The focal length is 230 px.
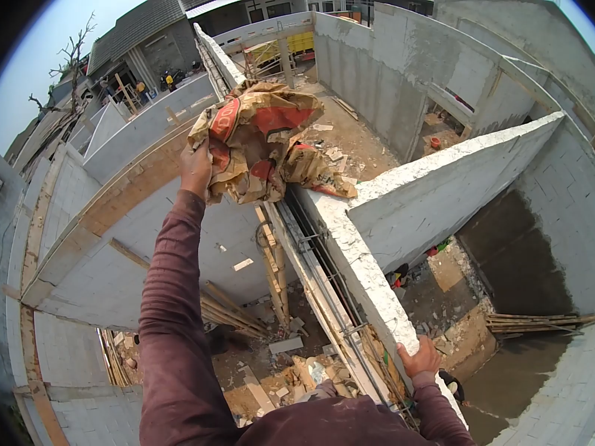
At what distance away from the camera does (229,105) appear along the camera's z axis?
1.388ft

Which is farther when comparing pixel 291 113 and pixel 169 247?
pixel 291 113

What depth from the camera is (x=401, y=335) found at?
20.14 inches

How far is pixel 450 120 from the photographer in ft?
23.56

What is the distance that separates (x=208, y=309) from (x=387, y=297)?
9.042 ft

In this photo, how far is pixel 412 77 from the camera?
3.95m

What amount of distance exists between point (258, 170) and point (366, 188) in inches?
13.78

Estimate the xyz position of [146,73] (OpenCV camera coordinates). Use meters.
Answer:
(-7.965, -7.871, 8.002)

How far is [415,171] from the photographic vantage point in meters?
0.73

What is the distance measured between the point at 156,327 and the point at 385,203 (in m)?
0.75

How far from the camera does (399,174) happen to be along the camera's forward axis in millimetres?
727

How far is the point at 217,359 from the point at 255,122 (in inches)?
203.59

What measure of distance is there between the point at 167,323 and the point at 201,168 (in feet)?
0.85

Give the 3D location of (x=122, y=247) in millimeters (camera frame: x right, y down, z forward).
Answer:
(-1394, 156, 1415)

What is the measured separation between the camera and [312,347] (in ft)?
13.16

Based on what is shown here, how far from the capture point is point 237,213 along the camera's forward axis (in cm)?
197.5

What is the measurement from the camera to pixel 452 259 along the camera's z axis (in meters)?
4.41

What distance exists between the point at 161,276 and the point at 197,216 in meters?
0.12

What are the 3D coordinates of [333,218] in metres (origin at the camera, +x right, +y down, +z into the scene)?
(0.109, -0.013, 0.685)
